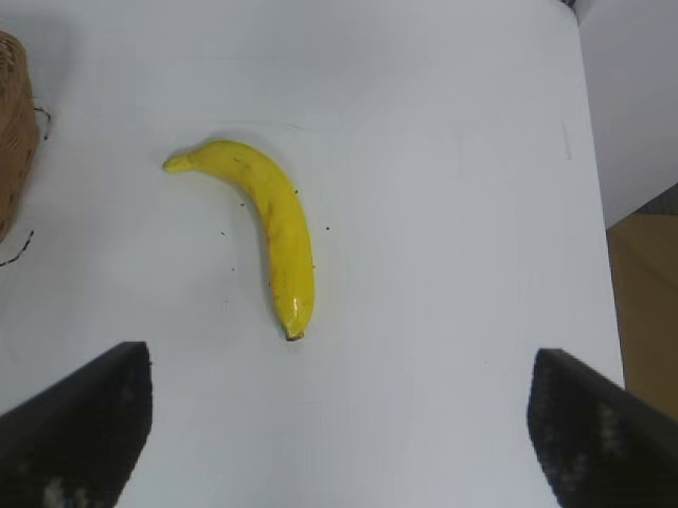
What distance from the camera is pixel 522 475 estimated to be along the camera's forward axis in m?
0.399

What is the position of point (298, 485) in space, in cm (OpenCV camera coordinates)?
(-3.2, 17.5, 39.3)

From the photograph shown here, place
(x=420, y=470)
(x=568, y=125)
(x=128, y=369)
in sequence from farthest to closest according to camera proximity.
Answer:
(x=568, y=125) > (x=420, y=470) > (x=128, y=369)

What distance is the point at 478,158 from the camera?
49.1 centimetres

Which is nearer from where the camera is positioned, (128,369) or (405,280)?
(128,369)

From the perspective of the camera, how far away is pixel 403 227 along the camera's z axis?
1.527ft

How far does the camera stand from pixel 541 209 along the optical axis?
0.476m

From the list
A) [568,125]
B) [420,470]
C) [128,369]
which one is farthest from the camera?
[568,125]

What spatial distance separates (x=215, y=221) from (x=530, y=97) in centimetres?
31.3

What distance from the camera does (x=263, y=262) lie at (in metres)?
0.451

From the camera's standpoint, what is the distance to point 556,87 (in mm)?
521

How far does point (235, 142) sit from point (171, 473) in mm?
264

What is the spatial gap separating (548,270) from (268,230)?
0.768 feet

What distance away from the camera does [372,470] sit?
0.398 metres

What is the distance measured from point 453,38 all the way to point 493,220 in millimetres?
195

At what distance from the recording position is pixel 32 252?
0.452 metres

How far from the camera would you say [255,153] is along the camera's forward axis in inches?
18.00

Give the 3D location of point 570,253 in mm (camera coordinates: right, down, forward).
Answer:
(192, 9, 462)

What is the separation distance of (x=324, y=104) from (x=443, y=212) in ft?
0.494

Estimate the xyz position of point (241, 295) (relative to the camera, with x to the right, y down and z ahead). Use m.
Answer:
(-0.083, 0.044, 0.442)

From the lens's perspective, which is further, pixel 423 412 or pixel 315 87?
pixel 315 87

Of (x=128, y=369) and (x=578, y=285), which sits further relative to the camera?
(x=578, y=285)

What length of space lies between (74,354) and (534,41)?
50.0 cm
